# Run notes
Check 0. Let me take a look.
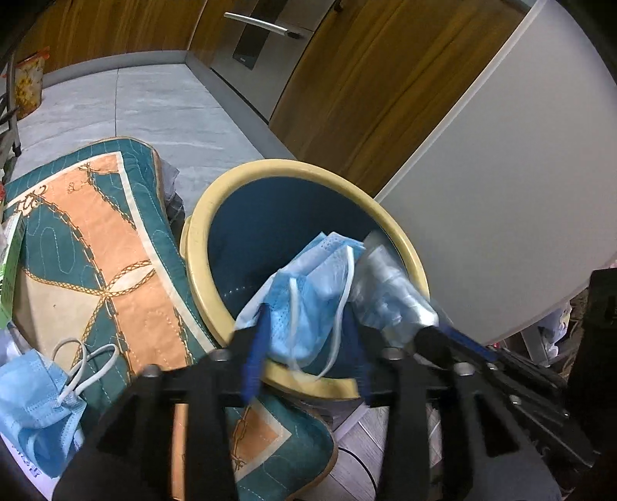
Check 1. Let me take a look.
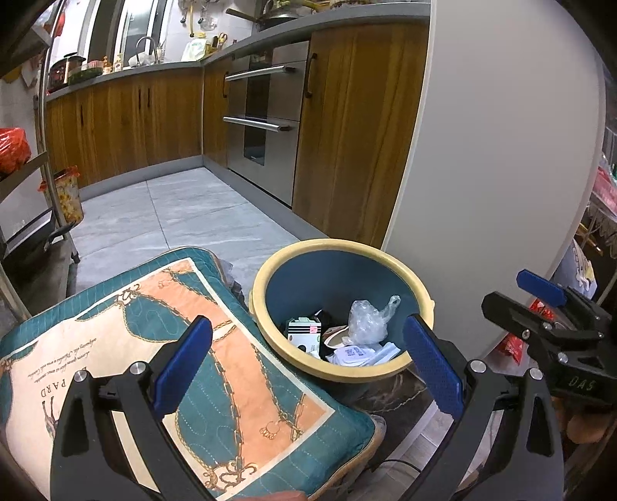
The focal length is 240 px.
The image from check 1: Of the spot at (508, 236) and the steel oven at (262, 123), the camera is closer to the spot at (508, 236).
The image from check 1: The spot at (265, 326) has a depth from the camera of 10.2 inches.
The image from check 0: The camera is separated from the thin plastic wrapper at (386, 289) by 5.5 inches.
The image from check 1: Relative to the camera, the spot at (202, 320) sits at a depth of 3.9 inches.
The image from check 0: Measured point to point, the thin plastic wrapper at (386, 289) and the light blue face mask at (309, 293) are 2.1 inches apart.
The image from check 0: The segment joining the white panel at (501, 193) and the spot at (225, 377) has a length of 12.9 inches.
